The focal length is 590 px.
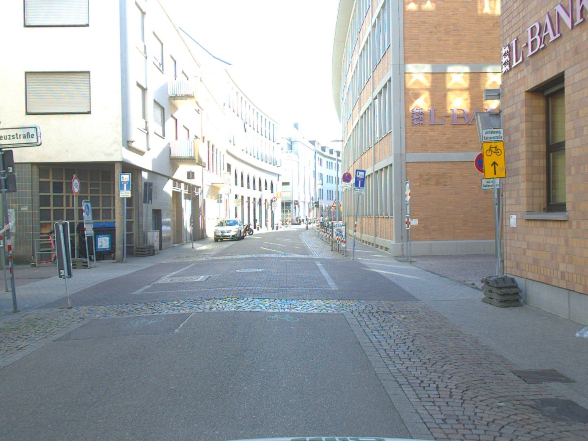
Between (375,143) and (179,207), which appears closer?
(375,143)

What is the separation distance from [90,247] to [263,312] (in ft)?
50.3

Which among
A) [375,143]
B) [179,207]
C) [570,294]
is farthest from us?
[179,207]

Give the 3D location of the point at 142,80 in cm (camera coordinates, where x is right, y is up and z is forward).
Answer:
(-627, 552, 2463)

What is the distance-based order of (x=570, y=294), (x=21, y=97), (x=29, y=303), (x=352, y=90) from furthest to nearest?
1. (x=352, y=90)
2. (x=21, y=97)
3. (x=29, y=303)
4. (x=570, y=294)

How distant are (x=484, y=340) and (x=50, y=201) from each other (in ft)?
63.7

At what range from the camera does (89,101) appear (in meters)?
22.4

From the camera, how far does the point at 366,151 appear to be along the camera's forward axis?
3072 cm

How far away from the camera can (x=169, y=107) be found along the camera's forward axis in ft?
102

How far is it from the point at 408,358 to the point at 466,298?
16.1 ft

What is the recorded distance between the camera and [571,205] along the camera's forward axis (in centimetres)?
871

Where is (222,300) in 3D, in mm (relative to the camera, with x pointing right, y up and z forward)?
(-1326, -1404, 11027)

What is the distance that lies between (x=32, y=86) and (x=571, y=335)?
822 inches

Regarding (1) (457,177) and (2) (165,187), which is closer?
(1) (457,177)

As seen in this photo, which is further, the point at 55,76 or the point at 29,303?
the point at 55,76

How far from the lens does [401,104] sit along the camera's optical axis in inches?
883

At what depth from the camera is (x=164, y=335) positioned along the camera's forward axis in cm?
780

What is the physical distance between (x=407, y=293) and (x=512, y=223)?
8.28ft

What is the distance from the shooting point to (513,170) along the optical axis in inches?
431

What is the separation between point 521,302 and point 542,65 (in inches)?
150

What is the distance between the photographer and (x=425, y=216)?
889 inches

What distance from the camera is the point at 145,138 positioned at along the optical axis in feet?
82.5

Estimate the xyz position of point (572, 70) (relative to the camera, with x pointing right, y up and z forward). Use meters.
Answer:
(4.10, 2.11, 8.63)
